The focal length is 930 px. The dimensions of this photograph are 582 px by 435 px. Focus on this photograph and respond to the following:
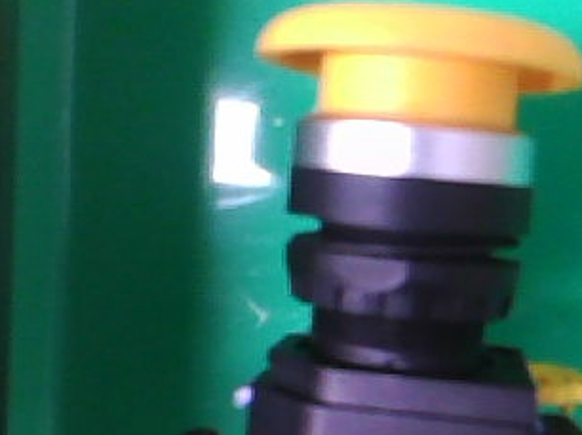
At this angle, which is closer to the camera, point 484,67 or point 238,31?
point 484,67

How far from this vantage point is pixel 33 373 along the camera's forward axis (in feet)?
0.49

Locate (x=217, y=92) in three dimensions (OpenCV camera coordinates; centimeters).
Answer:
(-1.1, -2.0, 14.9)

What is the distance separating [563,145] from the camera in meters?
0.15

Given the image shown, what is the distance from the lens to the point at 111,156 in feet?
0.49

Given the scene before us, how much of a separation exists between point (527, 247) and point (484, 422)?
0.06 m

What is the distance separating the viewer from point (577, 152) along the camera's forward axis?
147 mm

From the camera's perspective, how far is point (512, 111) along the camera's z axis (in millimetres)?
98

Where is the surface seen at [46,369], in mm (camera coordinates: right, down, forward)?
(-38, 24, 152)

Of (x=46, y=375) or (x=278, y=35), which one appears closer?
(x=278, y=35)

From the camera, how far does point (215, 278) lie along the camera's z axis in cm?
15.1

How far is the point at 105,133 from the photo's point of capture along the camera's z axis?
15.1 centimetres

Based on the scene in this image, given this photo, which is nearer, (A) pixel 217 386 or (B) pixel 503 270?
(B) pixel 503 270

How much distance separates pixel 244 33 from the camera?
14.8cm

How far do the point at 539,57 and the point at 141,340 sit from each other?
0.08 meters

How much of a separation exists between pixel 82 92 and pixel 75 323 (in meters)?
0.04

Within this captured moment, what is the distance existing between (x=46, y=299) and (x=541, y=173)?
0.08 meters

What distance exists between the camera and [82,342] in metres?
0.15

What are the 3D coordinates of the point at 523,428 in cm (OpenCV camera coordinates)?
(2.3, 2.0, 8.9)
